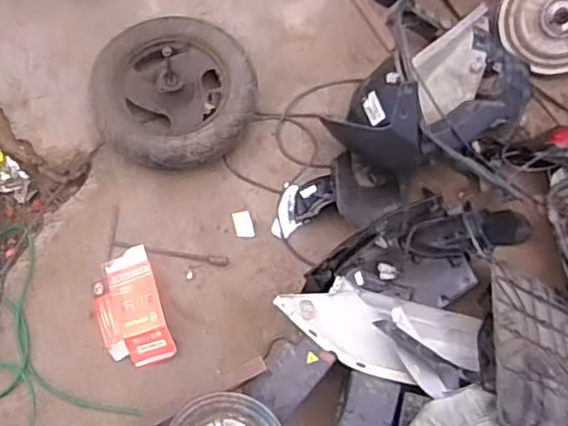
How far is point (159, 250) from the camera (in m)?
1.506
